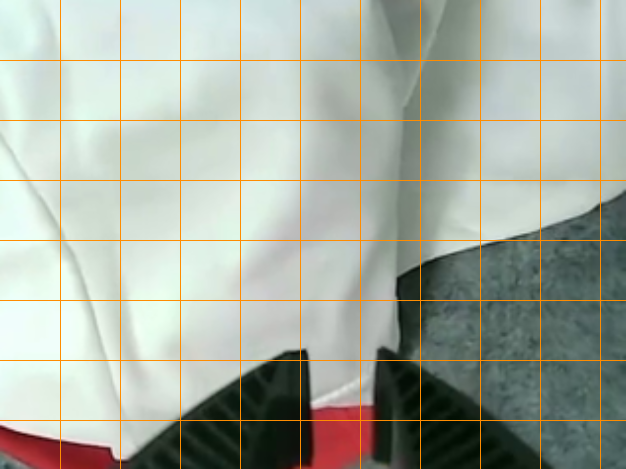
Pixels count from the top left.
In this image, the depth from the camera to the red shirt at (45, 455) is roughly 28.1 centimeters.
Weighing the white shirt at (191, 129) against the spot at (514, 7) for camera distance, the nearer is the white shirt at (191, 129).
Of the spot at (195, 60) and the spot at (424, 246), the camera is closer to the spot at (195, 60).
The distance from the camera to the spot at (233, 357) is 23.6 centimeters.
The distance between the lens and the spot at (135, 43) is 20.8 centimeters.
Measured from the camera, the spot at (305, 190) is 21.0 centimeters away.
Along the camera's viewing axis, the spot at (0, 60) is 21.6 centimeters out.
